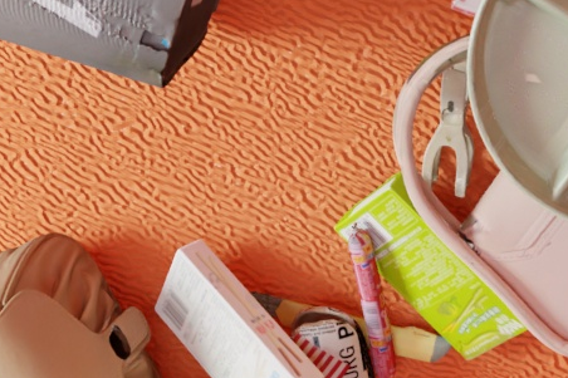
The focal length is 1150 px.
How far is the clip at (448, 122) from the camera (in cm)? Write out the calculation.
Edges: (459, 62), (433, 183)
Actual size parallel to the image plane ~ 9.3 cm
Apparent size = sqrt((459 - 433)**2 + (183 - 62)**2) = 124 px
Distance = focal length * actual size / apparent size = 1150 * 9.3 / 124 = 86.2 cm
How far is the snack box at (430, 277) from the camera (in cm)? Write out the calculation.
Edges: (365, 198), (490, 350)
Actual size parallel to the image plane ~ 15.4 cm
Apparent size = sqrt((490 - 365)**2 + (350 - 198)**2) = 197 px
Distance = focal length * actual size / apparent size = 1150 * 15.4 / 197 = 89.9 cm
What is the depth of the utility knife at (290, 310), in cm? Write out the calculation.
Edges: (263, 307), (450, 348)
Actual size parallel to the image plane ~ 15.9 cm
Apparent size = sqrt((450 - 263)**2 + (348 - 307)**2) = 191 px
Distance = focal length * actual size / apparent size = 1150 * 15.9 / 191 = 95.7 cm
